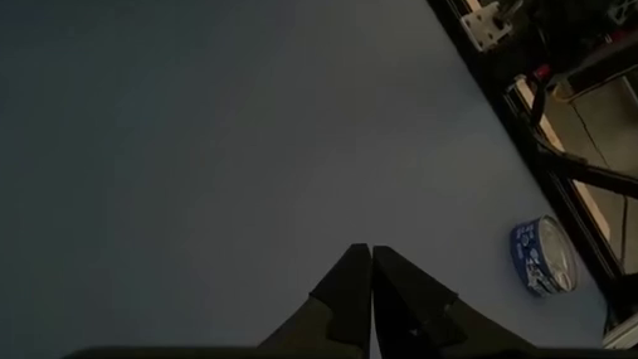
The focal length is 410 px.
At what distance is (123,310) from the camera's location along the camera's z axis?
187 mm

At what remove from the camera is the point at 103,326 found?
0.591 feet

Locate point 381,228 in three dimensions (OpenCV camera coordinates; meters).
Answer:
(0.050, 0.039, 0.316)

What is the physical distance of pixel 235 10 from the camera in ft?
1.006

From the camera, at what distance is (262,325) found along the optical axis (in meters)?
0.225

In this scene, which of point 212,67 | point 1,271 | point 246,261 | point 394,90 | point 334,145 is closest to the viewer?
point 1,271

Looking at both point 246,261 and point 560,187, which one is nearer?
point 246,261

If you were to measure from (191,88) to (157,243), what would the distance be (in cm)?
10.0

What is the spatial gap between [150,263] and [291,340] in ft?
0.538

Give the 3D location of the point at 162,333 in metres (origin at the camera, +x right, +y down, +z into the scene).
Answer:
(-0.074, 0.073, 0.193)

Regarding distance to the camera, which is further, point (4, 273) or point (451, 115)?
point (451, 115)

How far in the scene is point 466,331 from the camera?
0.061 metres

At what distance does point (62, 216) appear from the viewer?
0.187 m

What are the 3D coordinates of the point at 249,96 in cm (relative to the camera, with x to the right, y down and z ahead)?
(-4.7, -5.6, 28.3)

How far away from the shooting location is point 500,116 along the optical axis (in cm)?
54.2

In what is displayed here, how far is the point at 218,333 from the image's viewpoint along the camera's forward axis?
209 millimetres

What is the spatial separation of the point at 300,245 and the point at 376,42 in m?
0.246

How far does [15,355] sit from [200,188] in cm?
11.0

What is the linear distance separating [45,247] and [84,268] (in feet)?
0.058

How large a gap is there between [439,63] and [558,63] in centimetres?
14.3

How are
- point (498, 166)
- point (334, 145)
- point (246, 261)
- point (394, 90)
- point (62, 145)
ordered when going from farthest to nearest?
point (498, 166)
point (394, 90)
point (334, 145)
point (246, 261)
point (62, 145)

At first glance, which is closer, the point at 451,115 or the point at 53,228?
the point at 53,228

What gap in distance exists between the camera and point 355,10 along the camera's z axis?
1.352 ft
